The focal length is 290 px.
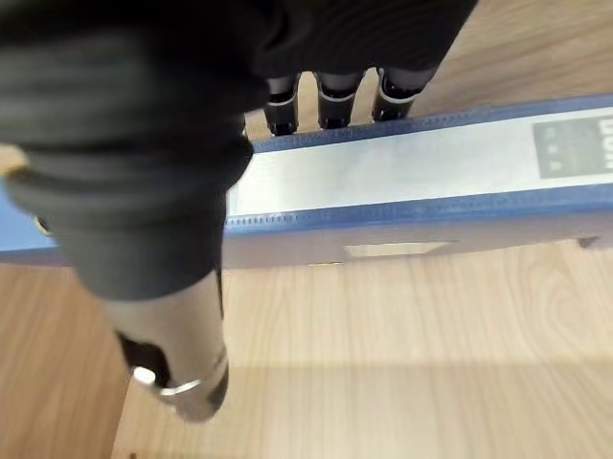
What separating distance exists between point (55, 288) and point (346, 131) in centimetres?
36.1

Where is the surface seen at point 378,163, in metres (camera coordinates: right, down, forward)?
(0.029, -0.027, 0.102)

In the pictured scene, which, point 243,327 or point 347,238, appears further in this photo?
point 243,327

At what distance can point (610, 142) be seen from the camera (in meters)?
0.084

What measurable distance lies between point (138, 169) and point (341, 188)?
72 mm

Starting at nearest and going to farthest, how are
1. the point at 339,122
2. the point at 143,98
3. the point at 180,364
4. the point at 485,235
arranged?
the point at 143,98
the point at 180,364
the point at 485,235
the point at 339,122

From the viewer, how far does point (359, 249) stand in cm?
18.5

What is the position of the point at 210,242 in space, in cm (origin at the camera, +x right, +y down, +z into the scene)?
(-1.7, 0.1, 5.7)

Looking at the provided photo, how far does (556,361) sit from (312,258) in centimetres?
24.0

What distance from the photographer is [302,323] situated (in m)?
0.330

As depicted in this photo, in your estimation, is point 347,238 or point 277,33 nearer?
point 277,33

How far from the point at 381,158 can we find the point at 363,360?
0.249 meters

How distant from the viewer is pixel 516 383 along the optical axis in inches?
9.94

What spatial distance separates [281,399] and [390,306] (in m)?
0.151

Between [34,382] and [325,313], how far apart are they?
11.76 inches

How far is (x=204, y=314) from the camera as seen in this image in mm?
62

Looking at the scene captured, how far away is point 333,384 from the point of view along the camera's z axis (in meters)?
0.295

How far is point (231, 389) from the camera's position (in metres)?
0.326

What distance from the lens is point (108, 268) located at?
54mm

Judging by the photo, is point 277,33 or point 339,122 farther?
point 339,122

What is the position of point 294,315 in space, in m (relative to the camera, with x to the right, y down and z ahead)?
(-0.003, 0.088, 0.338)

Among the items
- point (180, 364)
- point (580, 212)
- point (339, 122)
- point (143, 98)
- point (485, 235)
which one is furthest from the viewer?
point (339, 122)

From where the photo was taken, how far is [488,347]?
270 mm
